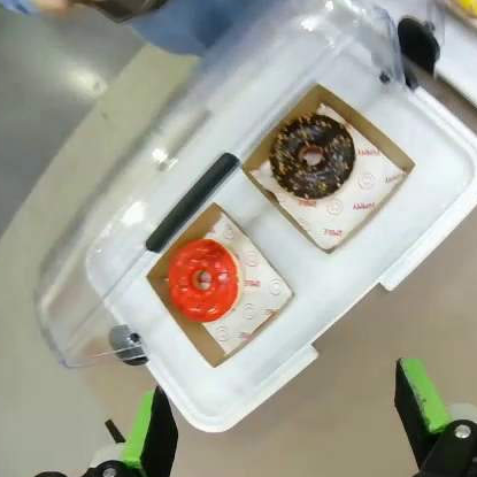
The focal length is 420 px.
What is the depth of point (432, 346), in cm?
40.8
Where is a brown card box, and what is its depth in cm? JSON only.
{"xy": [317, 95], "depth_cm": 43.5}
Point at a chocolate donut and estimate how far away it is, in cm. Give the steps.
Location: (313, 138)
Endpoints: (270, 156), (354, 156)
Size in the image = 354 - 270 = 84 px
Actual size ~ 9.0 cm
Distance from the camera = focal length * actual size / size in the image = 420 * 9.0 / 84 = 45.0 cm
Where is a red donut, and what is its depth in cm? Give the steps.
Location: (205, 282)
Endpoints: (204, 239), (204, 321)
Size in the image = 321 - 239 = 82 px
Actual size ~ 9.3 cm
Distance from the camera = focal length * actual size / size in the image = 420 * 9.3 / 82 = 47.6 cm
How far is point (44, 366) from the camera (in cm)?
178.0
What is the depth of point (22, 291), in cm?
186.3
